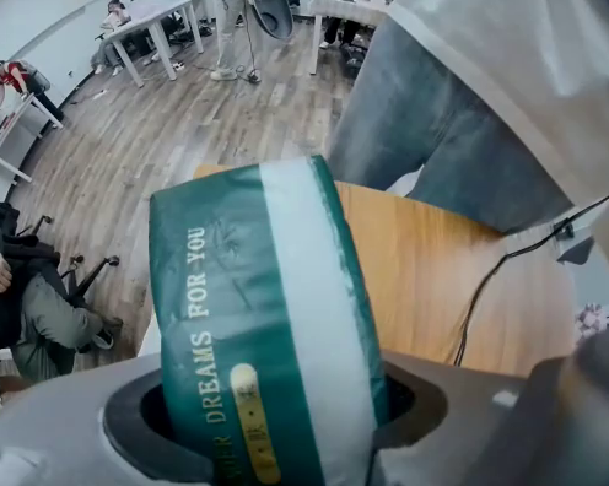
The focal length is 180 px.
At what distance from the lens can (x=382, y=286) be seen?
0.590ft

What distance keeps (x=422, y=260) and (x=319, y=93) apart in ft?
6.025

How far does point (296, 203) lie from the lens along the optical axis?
0.245 feet

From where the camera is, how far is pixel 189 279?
5.9cm

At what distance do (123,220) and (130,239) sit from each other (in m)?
0.178

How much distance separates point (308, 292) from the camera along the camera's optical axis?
64 mm

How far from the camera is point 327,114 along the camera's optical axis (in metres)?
1.353

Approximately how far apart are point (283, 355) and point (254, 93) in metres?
1.905

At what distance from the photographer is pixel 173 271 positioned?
0.194 ft

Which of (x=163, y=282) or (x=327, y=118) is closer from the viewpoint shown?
(x=163, y=282)

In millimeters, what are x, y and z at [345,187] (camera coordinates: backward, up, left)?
(-212, 65, -48)

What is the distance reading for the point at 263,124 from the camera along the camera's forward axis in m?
1.239

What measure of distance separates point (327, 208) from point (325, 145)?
135.7 centimetres

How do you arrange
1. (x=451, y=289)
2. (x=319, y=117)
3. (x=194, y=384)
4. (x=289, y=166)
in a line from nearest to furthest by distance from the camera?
(x=194, y=384), (x=289, y=166), (x=451, y=289), (x=319, y=117)

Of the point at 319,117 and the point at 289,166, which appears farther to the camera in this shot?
the point at 319,117

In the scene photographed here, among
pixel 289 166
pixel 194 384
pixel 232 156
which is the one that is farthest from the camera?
pixel 232 156

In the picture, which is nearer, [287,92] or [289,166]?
[289,166]

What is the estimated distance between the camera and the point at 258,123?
4.059ft

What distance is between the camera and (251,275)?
0.206ft

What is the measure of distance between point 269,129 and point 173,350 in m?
1.475

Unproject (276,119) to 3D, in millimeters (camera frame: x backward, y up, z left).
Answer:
(-1268, 940, 191)

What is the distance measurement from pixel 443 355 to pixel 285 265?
0.741ft

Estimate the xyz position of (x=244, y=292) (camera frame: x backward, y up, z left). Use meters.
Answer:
(-0.060, -0.017, 0.021)
